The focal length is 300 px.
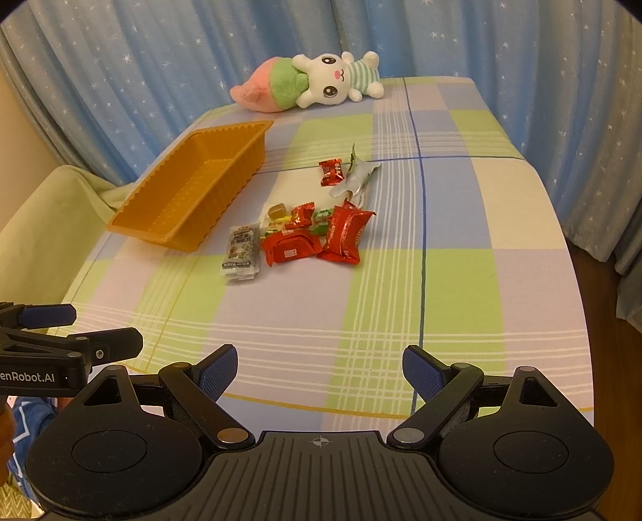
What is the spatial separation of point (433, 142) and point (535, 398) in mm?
438

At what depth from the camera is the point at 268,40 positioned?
67.9cm

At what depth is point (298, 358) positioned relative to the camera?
26.8 centimetres

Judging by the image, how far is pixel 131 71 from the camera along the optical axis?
712mm

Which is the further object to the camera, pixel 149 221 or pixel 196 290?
pixel 149 221

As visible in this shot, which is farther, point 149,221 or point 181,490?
point 149,221

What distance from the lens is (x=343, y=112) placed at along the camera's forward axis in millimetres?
544

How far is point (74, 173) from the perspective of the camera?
1.01m

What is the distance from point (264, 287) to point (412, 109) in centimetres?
44.1

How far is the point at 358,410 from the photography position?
0.741 ft

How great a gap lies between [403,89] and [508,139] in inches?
11.67

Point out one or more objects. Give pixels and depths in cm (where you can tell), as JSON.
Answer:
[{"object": "pale green sofa", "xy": [36, 224]}, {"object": "lone red candy", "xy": [331, 172], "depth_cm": 40.2}, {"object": "green-and-silver wrapper", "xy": [357, 176], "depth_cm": 37.0}, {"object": "grey packet", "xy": [240, 252], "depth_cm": 33.9}, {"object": "empty orange tray", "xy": [192, 192]}]

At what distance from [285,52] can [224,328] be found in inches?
33.81

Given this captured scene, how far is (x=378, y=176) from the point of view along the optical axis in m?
0.40

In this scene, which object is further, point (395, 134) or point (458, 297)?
point (395, 134)

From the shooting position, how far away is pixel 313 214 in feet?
1.23

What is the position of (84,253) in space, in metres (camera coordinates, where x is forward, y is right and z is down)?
(1.111, -1.135, -0.113)

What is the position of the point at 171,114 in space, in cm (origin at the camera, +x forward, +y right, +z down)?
(90.0, -55.5, -61.0)
